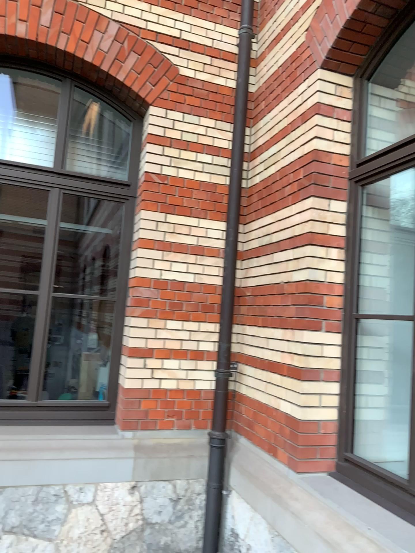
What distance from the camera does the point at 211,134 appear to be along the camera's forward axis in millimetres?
3555

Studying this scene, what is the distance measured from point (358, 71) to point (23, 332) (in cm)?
280

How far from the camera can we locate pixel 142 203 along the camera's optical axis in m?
3.38

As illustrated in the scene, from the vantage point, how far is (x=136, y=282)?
130 inches

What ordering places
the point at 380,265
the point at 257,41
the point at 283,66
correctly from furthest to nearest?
the point at 257,41
the point at 283,66
the point at 380,265

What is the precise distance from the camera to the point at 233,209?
342cm

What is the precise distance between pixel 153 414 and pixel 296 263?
1486 millimetres

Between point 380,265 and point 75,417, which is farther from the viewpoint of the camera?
point 75,417

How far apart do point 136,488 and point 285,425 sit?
116 centimetres

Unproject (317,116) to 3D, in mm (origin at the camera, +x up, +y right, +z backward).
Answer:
(940, 678, -2805)

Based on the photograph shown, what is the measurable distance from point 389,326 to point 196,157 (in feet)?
5.98

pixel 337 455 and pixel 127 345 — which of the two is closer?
pixel 337 455

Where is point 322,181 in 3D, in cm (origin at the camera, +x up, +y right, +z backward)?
(53, 69, -273)

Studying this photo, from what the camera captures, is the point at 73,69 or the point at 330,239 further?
the point at 73,69

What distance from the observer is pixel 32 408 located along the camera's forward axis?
126 inches

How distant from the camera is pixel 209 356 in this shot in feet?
11.2

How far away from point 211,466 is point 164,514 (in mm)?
439

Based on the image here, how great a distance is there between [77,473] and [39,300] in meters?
1.20

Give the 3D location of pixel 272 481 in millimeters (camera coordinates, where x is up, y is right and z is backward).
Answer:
(-1190, 370, -2586)

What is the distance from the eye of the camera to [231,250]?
132 inches

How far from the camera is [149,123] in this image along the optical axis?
11.2 feet

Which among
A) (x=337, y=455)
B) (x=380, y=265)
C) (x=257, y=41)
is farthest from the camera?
(x=257, y=41)

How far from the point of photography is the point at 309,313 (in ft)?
8.82
